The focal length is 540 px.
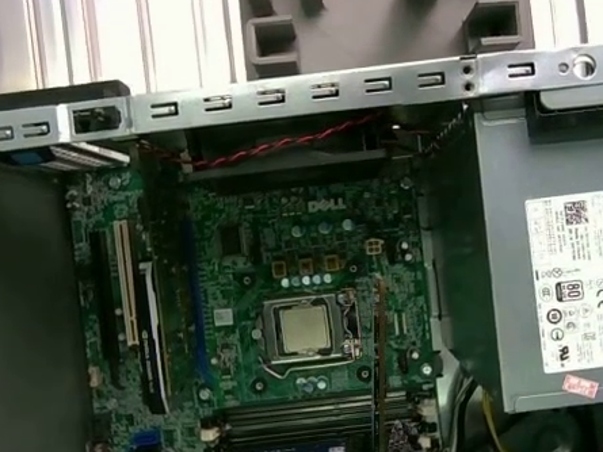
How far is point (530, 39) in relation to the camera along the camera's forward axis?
37.6 centimetres

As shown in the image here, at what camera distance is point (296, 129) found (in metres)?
0.23

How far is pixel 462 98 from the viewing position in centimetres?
21.9

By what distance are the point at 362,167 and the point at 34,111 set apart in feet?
0.52

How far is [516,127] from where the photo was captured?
0.751ft

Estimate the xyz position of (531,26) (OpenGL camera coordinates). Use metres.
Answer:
(0.166, 0.144, -0.377)

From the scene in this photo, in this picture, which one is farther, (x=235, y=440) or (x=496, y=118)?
(x=235, y=440)

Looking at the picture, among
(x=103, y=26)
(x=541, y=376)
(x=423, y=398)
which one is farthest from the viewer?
(x=103, y=26)

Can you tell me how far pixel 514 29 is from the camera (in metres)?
0.34

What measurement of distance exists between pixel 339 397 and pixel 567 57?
0.853ft

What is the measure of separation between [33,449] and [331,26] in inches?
13.06

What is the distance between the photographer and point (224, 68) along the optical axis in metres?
0.40

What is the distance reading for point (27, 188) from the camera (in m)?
0.35

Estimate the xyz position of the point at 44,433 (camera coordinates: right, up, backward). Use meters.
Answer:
(-0.154, -0.125, -0.329)

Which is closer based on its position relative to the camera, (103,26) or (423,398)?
(423,398)

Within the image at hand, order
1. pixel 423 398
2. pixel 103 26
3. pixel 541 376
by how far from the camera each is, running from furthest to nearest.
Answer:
1. pixel 103 26
2. pixel 423 398
3. pixel 541 376

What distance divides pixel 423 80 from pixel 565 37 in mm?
229

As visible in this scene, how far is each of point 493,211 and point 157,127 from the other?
14.7 cm

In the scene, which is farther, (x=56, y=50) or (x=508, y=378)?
(x=56, y=50)

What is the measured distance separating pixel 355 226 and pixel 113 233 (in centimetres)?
17.0

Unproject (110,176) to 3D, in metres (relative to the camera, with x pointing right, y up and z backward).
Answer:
(-0.133, 0.034, -0.388)

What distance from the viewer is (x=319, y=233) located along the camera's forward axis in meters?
0.38

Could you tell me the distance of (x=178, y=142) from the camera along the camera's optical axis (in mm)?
256
